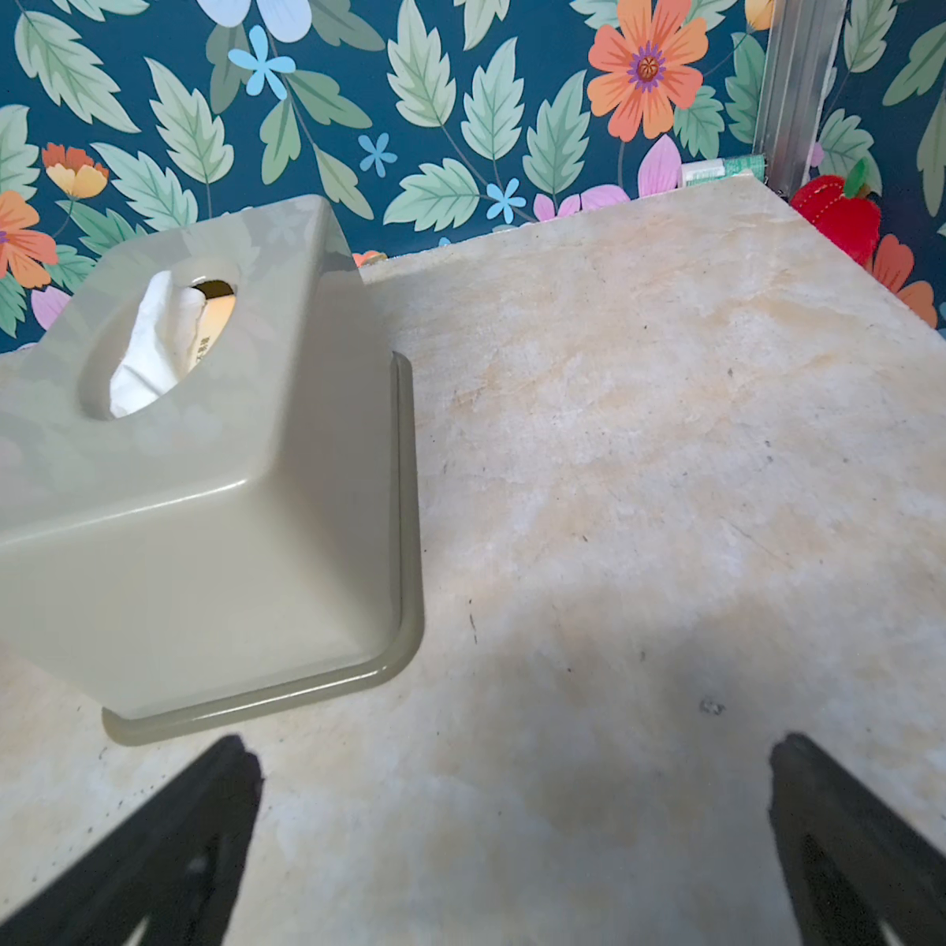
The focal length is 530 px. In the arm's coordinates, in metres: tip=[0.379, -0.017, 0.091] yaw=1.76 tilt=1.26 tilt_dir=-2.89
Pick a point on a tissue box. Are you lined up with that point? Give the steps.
Tissue box: pixel (183, 549)
Going straight down, the gripper lands at: (537, 873)
Error right in the image: about -0.087 m
Error up in the image: about 0.057 m
Image right, in the arm's axes = (cos(yaw), sin(yaw)) = (cos(1.76), sin(1.76)) = (-0.188, 0.982)
Image up, in the arm's axes = (-sin(yaw), cos(yaw)) = (-0.982, -0.188)
Move = error right * image right + error up * image up = -0.087 * (-0.188, 0.982) + 0.057 * (-0.982, -0.188) = (-0.040, -0.096) m
New position = tip + move = (0.379, -0.017) + (-0.040, -0.096) = (0.339, -0.113) m
Distance to move = sqrt((-0.040)^2 + (-0.096)^2) = 0.104 m
Lined up (within 0.02 m)? 0.104 >= 0.02, so no
